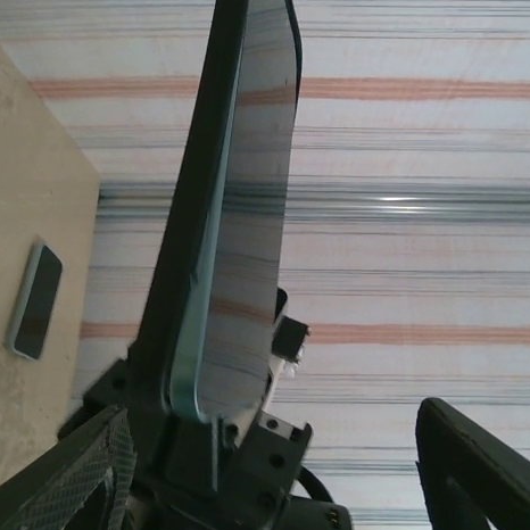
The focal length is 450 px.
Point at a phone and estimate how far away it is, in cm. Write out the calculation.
Pixel: (36, 298)
Edge pixels: (21, 355), (51, 250)
Size in the image = √((51 − 21)² + (355 − 250)²) = 109 px
True size ≈ 14.8 cm
Depth = focal length × true size / size in the image = 450 × 14.8 / 109 = 61.1 cm
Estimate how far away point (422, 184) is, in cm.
81.9
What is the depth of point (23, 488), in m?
0.07
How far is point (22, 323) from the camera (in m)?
0.55
